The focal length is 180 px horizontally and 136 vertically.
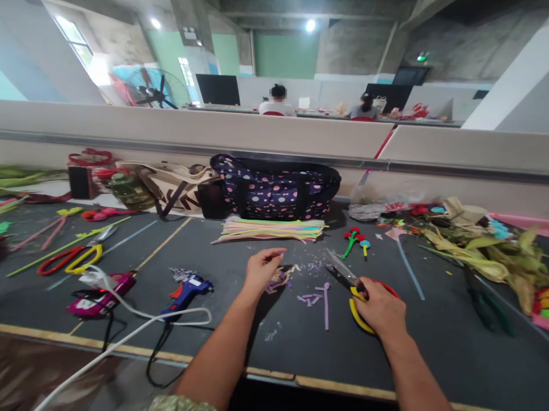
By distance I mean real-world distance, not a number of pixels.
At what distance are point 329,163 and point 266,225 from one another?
1.107 ft

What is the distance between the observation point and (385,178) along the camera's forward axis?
1.960 feet

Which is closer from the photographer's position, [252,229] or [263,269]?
[263,269]

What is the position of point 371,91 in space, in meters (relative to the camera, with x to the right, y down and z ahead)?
(1.539, -2.389, 2.717)

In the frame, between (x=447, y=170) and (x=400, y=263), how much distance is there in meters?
0.42

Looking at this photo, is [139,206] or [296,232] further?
[139,206]

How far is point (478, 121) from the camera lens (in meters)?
1.59

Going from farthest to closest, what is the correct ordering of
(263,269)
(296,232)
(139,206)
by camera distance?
(139,206) > (296,232) > (263,269)

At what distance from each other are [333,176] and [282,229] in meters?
0.27

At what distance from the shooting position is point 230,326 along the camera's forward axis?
315 mm

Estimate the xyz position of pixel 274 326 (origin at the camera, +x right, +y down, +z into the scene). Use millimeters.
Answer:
(1, 324, 366)

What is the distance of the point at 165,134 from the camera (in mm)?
594

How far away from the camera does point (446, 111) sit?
8.410ft

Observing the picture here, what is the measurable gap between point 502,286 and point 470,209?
0.934 ft

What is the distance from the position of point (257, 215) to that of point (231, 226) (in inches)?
4.09

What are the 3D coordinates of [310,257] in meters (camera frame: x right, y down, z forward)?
(0.106, 0.197, 0.507)

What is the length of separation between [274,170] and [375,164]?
0.31m

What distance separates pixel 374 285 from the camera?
1.225ft

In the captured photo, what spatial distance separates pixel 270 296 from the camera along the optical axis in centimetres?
41.5

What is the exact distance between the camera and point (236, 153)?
25.34 inches

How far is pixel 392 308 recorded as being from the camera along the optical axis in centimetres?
32.9

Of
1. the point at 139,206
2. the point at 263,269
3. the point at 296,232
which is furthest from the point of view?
the point at 139,206
